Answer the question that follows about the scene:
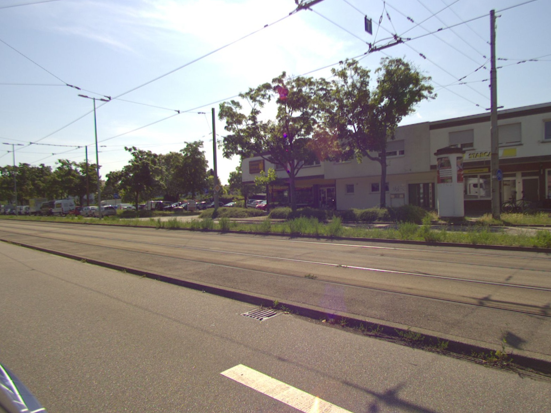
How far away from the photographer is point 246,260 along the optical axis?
910 cm

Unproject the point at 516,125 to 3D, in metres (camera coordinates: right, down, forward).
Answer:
(16.20, -5.28, 23.06)

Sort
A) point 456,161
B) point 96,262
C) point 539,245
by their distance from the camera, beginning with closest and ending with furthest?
point 539,245
point 96,262
point 456,161

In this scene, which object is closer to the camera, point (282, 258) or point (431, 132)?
point (282, 258)

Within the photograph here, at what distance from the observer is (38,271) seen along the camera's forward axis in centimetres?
891

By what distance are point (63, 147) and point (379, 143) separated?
2119 centimetres

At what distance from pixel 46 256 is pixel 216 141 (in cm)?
2278

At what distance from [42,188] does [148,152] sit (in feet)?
102

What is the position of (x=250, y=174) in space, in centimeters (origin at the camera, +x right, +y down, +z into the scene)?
(-288, -356, 4086)

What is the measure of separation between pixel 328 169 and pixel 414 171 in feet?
27.1

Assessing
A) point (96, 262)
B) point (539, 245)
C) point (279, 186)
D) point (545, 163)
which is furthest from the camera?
point (279, 186)

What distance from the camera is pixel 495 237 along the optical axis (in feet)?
31.8

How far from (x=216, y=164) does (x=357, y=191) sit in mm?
13987

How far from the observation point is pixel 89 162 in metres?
62.8

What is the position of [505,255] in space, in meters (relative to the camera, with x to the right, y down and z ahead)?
(5.53, 1.15, 8.24)

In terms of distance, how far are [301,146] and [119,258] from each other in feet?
67.1

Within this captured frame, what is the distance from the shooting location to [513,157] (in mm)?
23195

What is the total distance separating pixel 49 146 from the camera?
78.5ft

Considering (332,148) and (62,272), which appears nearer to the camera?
(62,272)

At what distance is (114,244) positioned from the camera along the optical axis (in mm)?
14431

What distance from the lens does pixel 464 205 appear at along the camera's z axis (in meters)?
19.6

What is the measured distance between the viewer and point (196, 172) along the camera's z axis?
47527 mm

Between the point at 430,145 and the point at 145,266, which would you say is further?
the point at 430,145
